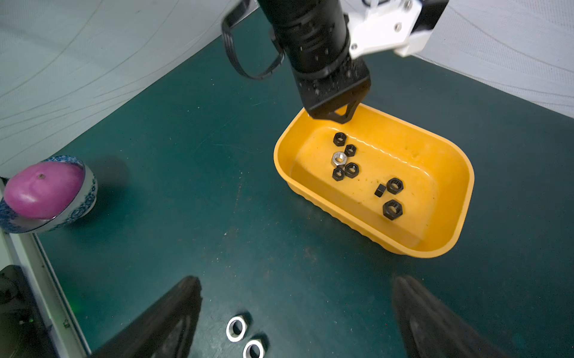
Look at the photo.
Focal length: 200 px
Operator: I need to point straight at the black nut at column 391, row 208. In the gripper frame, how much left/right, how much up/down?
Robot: 14.8 centimeters right / 9.2 centimeters down.
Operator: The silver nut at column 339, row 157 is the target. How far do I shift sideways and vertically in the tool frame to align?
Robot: 7.7 centimeters right / 4.2 centimeters down.
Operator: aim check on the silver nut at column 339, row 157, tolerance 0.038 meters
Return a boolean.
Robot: False
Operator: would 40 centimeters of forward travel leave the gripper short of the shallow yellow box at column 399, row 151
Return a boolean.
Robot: False
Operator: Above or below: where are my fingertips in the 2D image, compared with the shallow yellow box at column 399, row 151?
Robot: Below.
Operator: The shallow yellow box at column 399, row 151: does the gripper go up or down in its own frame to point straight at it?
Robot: Down.
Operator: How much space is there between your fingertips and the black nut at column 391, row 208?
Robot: 26.1 centimeters.
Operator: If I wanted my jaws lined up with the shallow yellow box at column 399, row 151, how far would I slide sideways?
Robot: 17.3 centimeters right.
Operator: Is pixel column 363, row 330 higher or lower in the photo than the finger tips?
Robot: Lower.
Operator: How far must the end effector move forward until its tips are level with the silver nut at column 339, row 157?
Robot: 26.2 centimeters.
